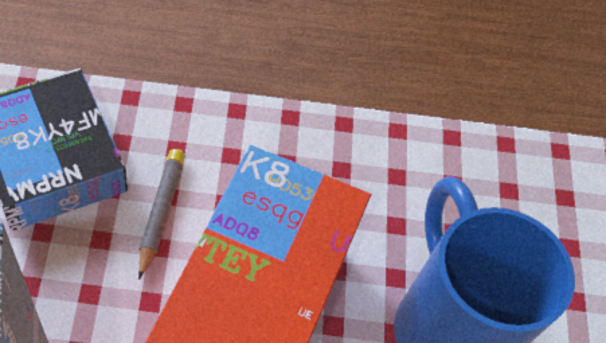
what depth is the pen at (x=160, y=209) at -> 48.2 cm
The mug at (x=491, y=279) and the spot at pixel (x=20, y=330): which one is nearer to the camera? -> The spot at pixel (x=20, y=330)
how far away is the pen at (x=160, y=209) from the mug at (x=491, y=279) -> 19.4 cm
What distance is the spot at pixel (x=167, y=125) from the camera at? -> 52.7 cm
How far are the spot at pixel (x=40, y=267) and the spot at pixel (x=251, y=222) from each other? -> 13.9 cm
